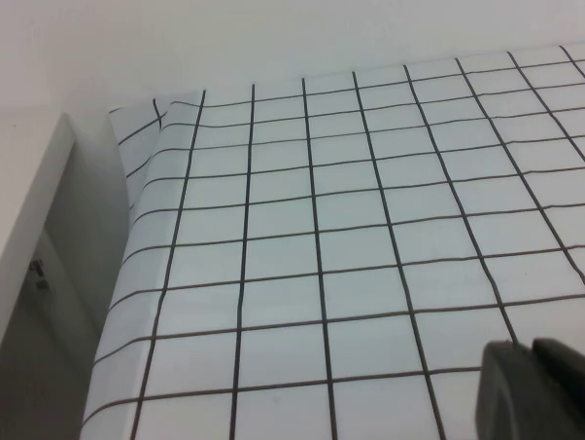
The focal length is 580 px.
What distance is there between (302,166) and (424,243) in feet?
0.417

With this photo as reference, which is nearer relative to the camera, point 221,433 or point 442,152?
point 221,433

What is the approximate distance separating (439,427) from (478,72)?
1.231 ft

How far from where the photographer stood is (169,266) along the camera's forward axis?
0.388 m

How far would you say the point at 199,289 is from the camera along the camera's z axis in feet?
1.209

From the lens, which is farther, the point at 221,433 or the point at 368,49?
the point at 368,49

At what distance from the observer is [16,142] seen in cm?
53.9

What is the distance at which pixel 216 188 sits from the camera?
0.452 m

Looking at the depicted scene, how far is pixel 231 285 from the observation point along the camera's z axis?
369 mm

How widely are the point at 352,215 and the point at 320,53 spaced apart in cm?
21.8

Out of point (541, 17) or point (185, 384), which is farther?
point (541, 17)

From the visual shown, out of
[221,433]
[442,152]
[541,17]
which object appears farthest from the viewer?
[541,17]

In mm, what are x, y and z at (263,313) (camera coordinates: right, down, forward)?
(-17, 56, 347)

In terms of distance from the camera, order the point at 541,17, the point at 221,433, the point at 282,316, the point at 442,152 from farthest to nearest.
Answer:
the point at 541,17
the point at 442,152
the point at 282,316
the point at 221,433

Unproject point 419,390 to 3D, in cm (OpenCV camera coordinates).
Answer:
(6.5, 8.7, 29.8)

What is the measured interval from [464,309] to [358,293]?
6.2cm

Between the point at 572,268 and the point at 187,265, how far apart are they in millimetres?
240

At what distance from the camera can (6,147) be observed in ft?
1.748

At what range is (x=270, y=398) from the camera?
11.93 inches

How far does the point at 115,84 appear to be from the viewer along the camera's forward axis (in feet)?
1.852

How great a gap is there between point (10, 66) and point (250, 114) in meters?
0.224

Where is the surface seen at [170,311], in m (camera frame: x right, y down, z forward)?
(-0.074, 0.056, 0.357)

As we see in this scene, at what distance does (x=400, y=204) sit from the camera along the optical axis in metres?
0.415
